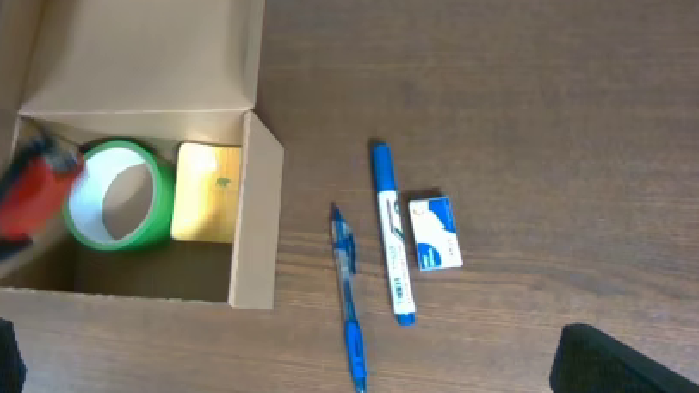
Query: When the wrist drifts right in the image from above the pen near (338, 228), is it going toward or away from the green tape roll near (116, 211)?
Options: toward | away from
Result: away from
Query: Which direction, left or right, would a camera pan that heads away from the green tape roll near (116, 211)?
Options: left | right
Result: right
